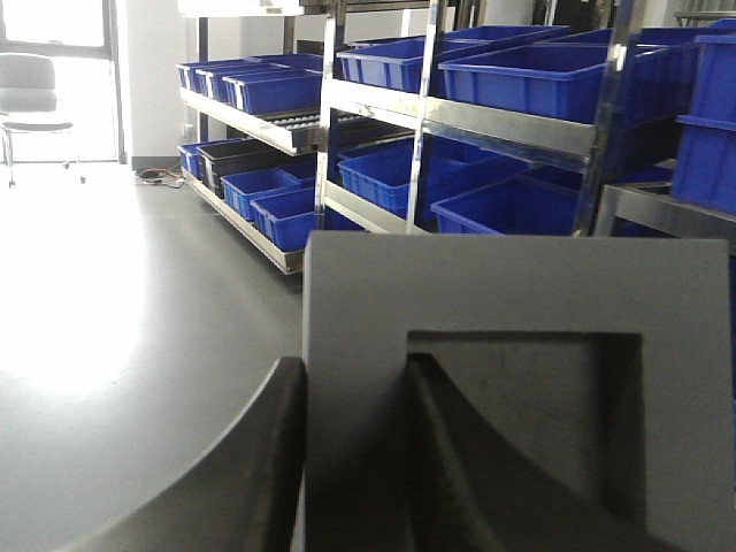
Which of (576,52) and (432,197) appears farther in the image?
(432,197)

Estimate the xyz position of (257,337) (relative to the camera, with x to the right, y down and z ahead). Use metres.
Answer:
(-0.388, 0.340, 2.248)

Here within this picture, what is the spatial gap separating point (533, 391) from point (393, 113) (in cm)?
181.2

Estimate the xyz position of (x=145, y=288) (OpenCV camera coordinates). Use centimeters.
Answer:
(-96.3, 16.8, 262.1)

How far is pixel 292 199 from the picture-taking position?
2854 mm

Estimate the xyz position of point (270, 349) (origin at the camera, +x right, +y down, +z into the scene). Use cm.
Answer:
(-32.1, 37.2, 216.6)

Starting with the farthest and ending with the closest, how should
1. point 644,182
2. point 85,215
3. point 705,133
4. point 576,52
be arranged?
point 85,215 → point 576,52 → point 644,182 → point 705,133

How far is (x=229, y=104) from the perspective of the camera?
299.5 centimetres

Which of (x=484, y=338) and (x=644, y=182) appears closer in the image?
(x=484, y=338)

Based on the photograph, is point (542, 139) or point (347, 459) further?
point (542, 139)

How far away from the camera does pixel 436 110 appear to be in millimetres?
1666

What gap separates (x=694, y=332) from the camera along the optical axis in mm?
127

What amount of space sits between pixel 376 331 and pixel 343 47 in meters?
2.260

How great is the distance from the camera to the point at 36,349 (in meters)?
2.068

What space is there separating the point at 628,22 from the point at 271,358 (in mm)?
1546

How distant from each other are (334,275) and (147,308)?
247.6 cm

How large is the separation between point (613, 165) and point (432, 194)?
715 mm

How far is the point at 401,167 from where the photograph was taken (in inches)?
91.10

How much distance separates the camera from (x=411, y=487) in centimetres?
11.1

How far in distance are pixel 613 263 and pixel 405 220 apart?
1787 mm

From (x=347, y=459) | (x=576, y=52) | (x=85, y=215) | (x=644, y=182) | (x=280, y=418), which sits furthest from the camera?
(x=85, y=215)

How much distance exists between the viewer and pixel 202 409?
179.5 centimetres

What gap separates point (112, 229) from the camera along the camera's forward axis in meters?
3.341
